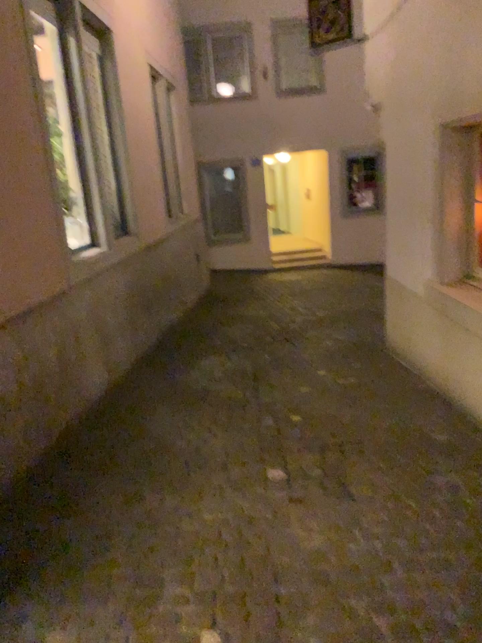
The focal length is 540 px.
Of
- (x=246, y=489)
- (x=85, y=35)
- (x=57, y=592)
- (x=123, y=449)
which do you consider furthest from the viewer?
(x=85, y=35)

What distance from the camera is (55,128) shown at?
3904 mm

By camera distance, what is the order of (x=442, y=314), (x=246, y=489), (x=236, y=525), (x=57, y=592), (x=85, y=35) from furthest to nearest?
1. (x=85, y=35)
2. (x=442, y=314)
3. (x=246, y=489)
4. (x=236, y=525)
5. (x=57, y=592)

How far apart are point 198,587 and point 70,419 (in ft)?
6.22

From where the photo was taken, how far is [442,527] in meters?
2.19

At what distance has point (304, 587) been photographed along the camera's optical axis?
75.3 inches

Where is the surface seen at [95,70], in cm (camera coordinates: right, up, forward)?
(-130, 219, 482)

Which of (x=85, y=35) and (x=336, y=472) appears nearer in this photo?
(x=336, y=472)

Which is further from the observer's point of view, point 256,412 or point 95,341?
point 95,341

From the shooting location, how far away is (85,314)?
401 cm

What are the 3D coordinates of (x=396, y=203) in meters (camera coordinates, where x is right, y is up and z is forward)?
(1.32, 0.94, 4.52)

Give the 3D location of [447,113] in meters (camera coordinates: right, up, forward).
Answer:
(1.27, 1.23, 3.28)

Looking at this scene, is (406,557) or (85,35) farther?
(85,35)

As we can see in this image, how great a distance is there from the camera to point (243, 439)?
11.0 ft

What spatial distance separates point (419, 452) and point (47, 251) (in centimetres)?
256

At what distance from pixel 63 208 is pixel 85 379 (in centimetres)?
127

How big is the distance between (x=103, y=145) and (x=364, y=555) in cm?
413

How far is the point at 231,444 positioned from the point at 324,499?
0.89 m

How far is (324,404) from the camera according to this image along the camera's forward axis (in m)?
3.88

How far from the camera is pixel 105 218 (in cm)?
491

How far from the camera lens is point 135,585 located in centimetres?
200

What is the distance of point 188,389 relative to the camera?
14.9 feet

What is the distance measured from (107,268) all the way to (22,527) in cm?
259
